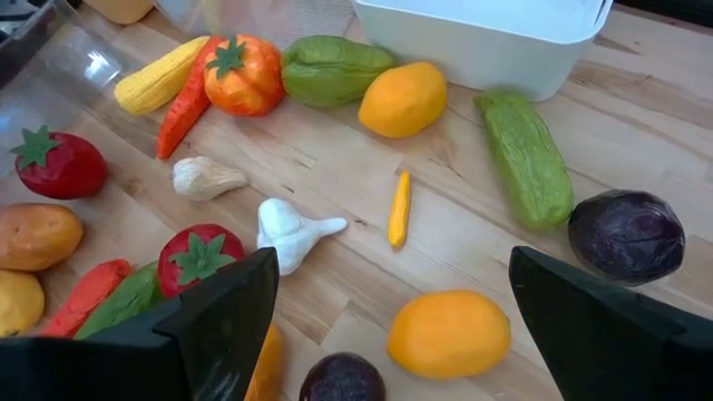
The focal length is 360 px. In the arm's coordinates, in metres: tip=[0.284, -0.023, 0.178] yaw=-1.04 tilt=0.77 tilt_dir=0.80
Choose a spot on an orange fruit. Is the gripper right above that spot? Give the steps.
Orange fruit: pixel (448, 332)
Where the gripper would land: (429, 308)
Offset right in the picture ≈ 0.011 m
Offset up in the picture ≈ -0.015 m
Picture right, in the arm's axes = (cos(yaw), sin(yaw)) = (cos(-1.04), sin(-1.04)) = (0.506, -0.862)
Picture up, in the arm's axes = (-sin(yaw), cos(yaw)) = (0.862, 0.506)
Move = offset right × picture right + offset up × picture up = 0.011 × (0.506, -0.862) + (-0.015) × (0.862, 0.506) = (-0.007, -0.017) m
Target = tip + move = (0.284, -0.023) + (-0.007, -0.017) = (0.277, -0.040) m
Distance to move = √((-0.007)² + (-0.017)²) = 0.018 m
Lined up (within 0.02 m)? 0.018 < 0.02, so yes
